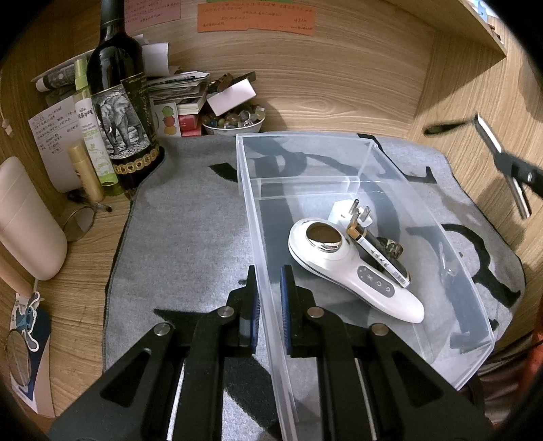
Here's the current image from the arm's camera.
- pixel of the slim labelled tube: (380, 256)
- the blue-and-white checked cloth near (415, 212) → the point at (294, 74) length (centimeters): no blue-and-white checked cloth in this image
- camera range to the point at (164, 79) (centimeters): 21
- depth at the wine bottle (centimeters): 15
